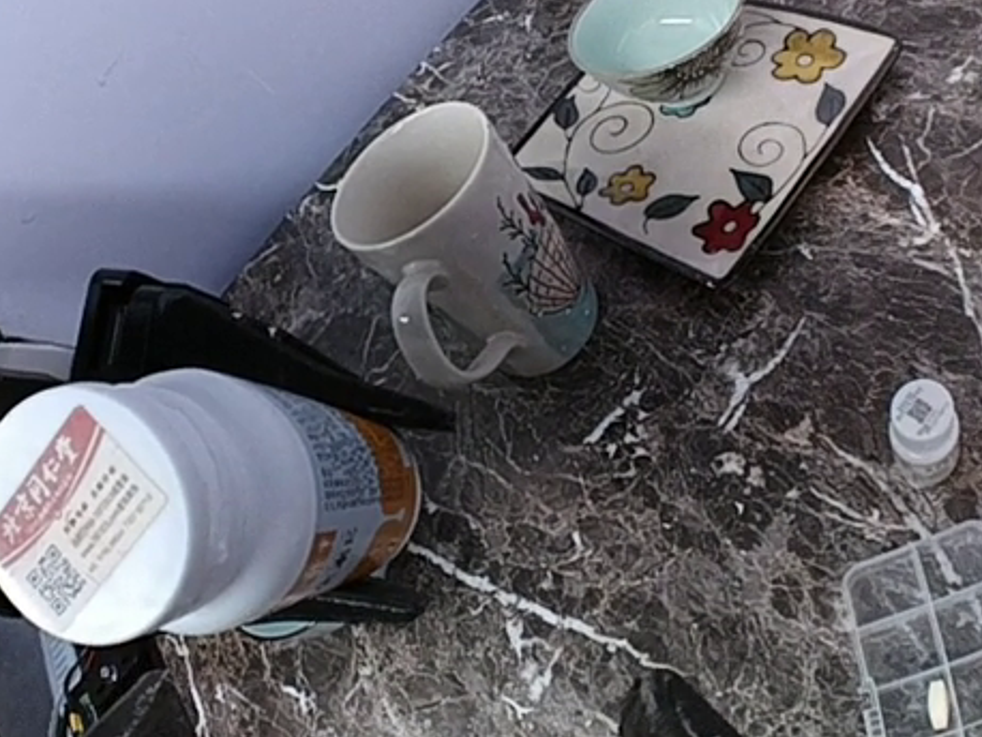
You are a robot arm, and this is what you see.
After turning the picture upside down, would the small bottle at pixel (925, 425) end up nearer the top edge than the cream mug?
Yes
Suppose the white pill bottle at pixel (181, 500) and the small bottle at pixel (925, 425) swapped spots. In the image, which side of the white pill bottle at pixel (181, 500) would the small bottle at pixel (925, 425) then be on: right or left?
Left
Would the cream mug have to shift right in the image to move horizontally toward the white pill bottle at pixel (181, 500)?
No
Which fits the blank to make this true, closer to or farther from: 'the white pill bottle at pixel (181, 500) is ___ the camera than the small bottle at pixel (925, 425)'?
Closer to
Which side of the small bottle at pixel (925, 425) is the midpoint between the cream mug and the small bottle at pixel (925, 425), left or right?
Left
